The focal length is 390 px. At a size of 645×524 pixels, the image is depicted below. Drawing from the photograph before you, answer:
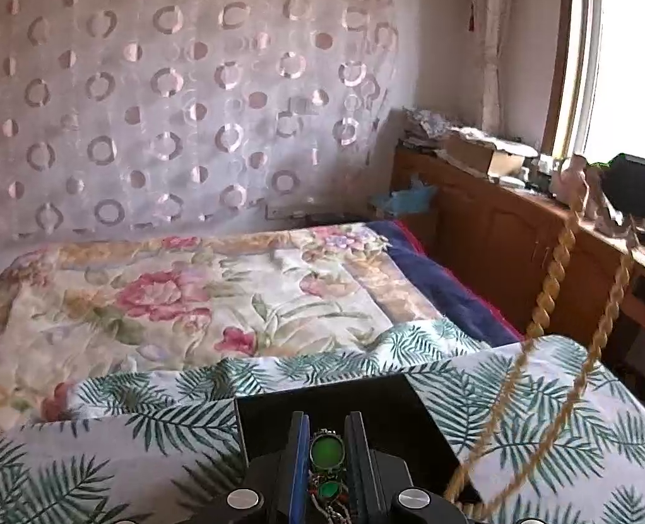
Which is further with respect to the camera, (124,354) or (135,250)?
(135,250)

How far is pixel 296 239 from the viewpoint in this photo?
1.364m

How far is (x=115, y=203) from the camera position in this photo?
1.750 m

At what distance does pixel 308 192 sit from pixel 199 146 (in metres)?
0.645

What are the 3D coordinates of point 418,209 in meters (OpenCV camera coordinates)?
(0.475, -0.268, 1.893)

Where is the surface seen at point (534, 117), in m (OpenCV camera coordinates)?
(1.098, -0.811, 1.746)

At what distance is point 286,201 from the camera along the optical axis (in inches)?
83.22

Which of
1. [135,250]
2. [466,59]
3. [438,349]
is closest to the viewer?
[438,349]

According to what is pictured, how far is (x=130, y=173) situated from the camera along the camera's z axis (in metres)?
1.723

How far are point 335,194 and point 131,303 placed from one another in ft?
4.780

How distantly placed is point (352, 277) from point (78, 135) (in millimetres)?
1475

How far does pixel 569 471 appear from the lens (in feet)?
0.827

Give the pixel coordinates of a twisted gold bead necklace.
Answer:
(555, 276)

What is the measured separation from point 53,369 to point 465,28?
8.488 feet

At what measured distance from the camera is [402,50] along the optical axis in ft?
6.428

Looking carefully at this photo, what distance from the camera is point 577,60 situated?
1.491 meters

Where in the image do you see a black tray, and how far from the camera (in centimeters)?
(379, 403), 27.3 centimeters

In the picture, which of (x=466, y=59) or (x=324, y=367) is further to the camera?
(x=466, y=59)

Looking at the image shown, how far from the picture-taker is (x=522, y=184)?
159.4 centimetres

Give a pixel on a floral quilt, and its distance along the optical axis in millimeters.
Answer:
(177,302), 952 millimeters

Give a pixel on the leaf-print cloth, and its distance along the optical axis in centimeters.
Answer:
(611, 454), 26.5 centimeters

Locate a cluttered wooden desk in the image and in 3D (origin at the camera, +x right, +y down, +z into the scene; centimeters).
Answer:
(517,213), at (80.7, -23.0, 147.5)
